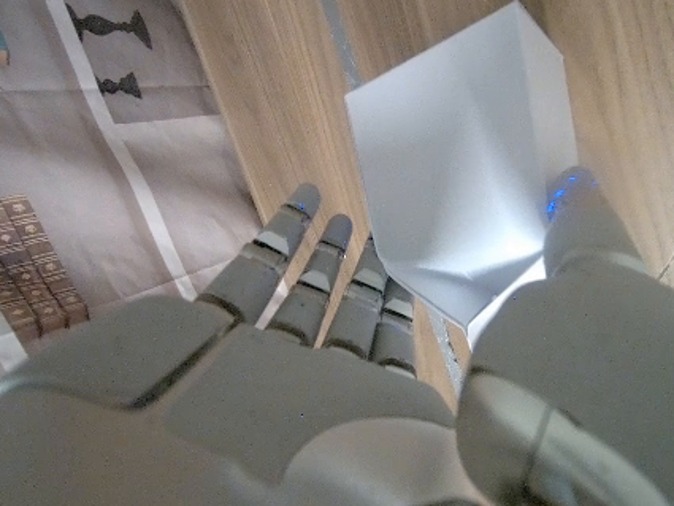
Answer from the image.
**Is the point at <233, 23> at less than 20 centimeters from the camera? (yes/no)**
No.

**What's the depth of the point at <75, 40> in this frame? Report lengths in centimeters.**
45.7

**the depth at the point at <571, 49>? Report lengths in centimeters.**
21.1

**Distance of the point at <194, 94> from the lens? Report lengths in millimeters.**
526

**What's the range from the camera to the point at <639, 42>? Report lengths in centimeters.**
18.6

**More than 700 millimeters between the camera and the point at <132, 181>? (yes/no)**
No.

